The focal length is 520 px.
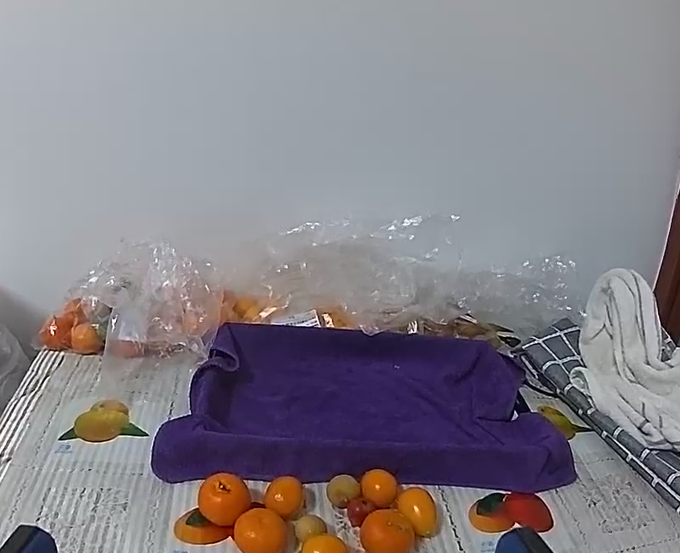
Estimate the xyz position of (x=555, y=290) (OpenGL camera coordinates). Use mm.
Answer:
(281, -9, -641)

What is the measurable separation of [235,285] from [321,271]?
0.111m

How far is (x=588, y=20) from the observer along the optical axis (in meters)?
0.638

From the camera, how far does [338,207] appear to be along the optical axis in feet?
2.274

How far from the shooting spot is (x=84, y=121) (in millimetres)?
604

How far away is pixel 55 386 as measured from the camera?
1.629 feet

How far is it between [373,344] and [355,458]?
0.672 ft

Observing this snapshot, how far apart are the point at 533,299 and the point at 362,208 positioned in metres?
0.252

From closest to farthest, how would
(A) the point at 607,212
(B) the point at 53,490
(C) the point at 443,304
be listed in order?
(B) the point at 53,490
(C) the point at 443,304
(A) the point at 607,212

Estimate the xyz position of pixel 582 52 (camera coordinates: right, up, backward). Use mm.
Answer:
(355, 340, -656)

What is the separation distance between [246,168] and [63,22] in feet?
1.055

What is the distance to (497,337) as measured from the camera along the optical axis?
0.683m

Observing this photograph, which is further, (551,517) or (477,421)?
(477,421)

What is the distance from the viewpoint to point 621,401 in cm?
51.9

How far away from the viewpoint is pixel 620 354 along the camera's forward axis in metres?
0.554

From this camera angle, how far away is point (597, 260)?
0.774 m

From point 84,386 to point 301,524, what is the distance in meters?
0.300

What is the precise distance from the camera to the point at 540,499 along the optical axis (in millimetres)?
426

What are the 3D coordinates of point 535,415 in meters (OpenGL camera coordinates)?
(0.202, -0.132, -0.490)

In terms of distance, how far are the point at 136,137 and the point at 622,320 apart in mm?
641

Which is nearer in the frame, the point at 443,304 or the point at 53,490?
the point at 53,490

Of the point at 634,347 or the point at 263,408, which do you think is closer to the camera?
the point at 263,408

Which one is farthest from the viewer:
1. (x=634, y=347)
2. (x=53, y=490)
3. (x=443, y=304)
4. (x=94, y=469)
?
(x=443, y=304)
